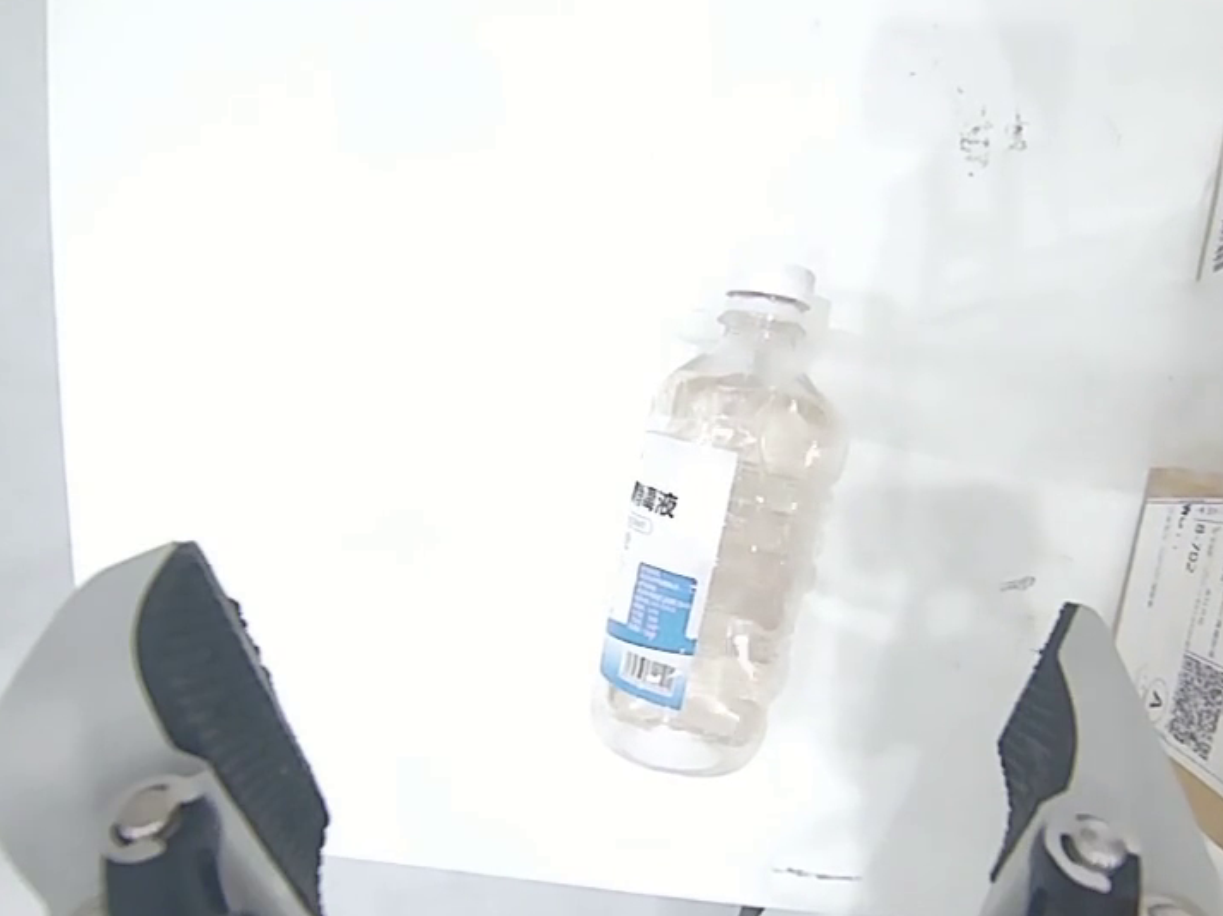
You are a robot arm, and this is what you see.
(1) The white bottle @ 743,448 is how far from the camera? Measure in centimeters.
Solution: 28.1
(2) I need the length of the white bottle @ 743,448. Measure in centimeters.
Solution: 19.8
